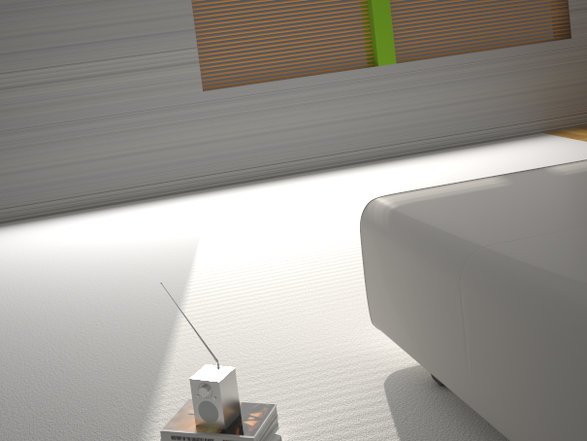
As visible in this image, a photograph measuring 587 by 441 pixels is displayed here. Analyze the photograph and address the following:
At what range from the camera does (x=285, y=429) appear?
250cm

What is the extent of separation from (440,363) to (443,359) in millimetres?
28

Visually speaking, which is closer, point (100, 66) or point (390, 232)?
point (390, 232)

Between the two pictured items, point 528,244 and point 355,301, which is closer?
point 528,244

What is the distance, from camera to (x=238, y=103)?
18.9 ft

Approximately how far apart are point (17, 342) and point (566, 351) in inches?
89.1

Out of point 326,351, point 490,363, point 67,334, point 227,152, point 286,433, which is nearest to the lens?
point 490,363

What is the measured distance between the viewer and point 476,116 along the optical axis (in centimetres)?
631

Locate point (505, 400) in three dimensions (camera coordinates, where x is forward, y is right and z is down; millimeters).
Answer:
(2081, 477, 401)

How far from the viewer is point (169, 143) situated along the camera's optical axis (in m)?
5.69

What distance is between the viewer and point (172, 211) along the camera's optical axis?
5299 mm

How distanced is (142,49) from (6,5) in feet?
2.99

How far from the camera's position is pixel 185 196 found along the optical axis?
5676mm

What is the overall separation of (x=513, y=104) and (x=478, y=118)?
0.29 meters

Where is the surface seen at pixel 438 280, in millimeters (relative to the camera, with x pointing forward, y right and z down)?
(2304, 371, 149)

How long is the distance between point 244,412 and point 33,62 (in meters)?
3.63

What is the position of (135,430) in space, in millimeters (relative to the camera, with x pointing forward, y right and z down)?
(2574, -462, 604)

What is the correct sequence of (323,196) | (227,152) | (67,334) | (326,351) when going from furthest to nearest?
(227,152), (323,196), (67,334), (326,351)

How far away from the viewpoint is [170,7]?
5.51 metres

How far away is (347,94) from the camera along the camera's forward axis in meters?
5.99

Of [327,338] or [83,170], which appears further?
[83,170]

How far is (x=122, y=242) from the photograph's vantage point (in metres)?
4.69

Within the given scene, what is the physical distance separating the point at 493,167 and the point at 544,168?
2.61 metres
